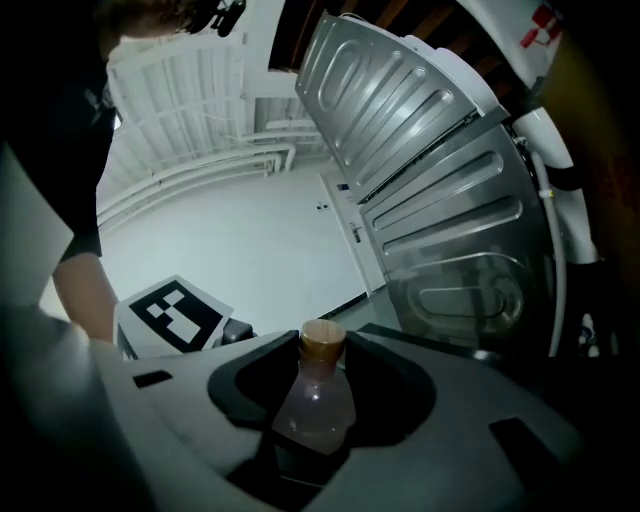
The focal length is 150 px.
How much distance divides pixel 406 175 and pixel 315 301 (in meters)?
1.73

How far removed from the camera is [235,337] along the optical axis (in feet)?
0.31

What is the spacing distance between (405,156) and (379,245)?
298 millimetres

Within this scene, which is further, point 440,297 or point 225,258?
point 225,258

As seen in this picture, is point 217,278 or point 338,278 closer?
point 217,278

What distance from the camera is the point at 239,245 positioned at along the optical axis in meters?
1.69

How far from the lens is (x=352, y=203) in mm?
2269

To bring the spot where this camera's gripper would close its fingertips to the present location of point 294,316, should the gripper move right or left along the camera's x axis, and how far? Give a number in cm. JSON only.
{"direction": "left", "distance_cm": 32.2}

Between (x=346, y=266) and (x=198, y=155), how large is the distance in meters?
2.48

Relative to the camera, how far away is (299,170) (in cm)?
210.7

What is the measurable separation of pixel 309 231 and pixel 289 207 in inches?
16.87

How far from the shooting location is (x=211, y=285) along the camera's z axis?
1508 mm

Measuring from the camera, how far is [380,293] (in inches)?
79.92

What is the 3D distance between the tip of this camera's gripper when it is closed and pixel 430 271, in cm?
41.1

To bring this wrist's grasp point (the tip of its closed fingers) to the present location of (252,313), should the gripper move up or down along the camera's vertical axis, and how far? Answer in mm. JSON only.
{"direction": "down", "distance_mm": 594}

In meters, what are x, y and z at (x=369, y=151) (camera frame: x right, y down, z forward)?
(0.150, -0.334, 0.409)

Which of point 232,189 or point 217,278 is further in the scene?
point 232,189

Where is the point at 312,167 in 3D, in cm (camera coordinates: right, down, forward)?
(-14.5, -142.3, 218.4)

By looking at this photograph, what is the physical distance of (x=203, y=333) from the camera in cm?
8.1

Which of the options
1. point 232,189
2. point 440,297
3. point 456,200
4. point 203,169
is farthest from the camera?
point 232,189

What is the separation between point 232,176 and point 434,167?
218.3 cm

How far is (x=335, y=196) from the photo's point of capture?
220.8 centimetres

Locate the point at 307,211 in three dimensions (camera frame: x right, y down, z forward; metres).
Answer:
(-0.196, -0.635, 2.031)

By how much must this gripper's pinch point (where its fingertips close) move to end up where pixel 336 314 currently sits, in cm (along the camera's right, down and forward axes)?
(20.1, 69.6, 180.5)

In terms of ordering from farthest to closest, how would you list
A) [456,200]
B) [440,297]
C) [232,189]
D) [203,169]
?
1. [232,189]
2. [203,169]
3. [440,297]
4. [456,200]

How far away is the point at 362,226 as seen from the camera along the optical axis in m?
2.25

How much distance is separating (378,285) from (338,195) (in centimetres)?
149.9
